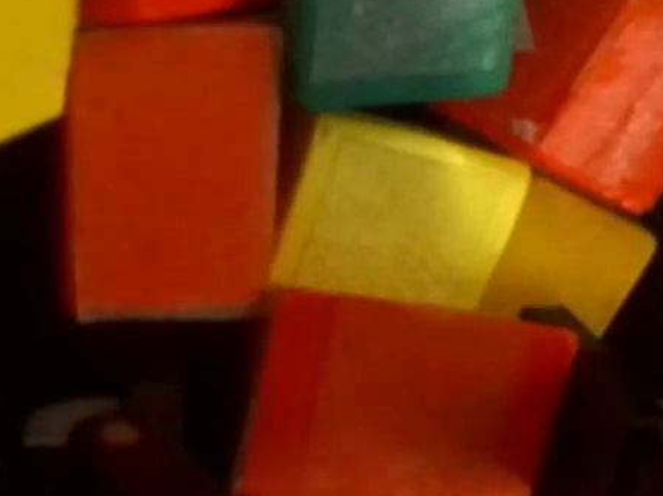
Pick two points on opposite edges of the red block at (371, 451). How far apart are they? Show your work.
Real size: about 3.9 cm
Endpoints: (250, 427), (532, 483)
Apparent size = sqrt((532 - 250)^2 + (483 - 427)^2) = 288 px
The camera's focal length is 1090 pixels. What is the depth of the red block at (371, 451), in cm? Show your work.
Depth = focal length * real size / apparent size = 1090 * 3.9 / 288 = 14.8 cm
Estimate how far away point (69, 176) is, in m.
0.136
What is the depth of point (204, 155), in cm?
13.8
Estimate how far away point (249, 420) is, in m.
0.147
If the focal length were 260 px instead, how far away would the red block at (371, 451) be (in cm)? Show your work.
Depth = focal length * real size / apparent size = 260 * 3.9 / 288 = 3.5 cm
